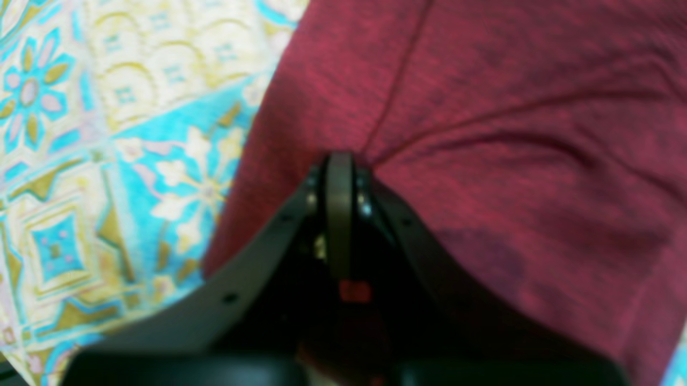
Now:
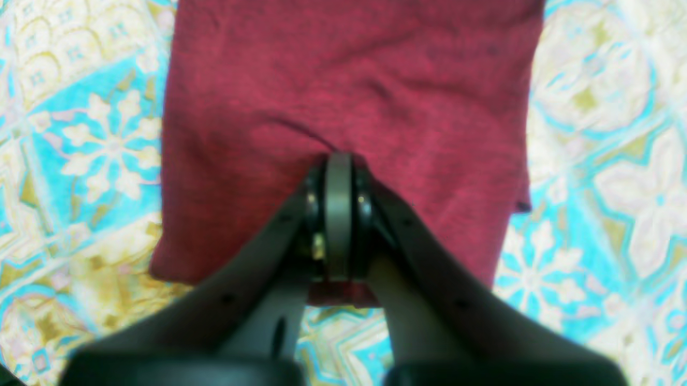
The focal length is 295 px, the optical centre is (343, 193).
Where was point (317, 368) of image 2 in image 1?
out of view
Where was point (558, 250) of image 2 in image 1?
out of view
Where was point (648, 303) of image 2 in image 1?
out of view
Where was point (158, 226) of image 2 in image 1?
hidden
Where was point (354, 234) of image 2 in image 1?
on the gripper
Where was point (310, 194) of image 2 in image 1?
on the gripper
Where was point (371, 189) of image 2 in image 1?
on the gripper
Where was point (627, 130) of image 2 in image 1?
out of view
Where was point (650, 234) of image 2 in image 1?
out of view
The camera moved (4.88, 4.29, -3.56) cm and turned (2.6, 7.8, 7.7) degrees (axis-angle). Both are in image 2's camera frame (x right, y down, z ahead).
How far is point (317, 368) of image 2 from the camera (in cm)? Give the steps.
In image 1: out of view, so can't triangulate
Estimated depth ≈ 16.0 cm
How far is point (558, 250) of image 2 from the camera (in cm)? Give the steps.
In image 1: out of view, so can't triangulate
Estimated depth ≈ 16.4 cm
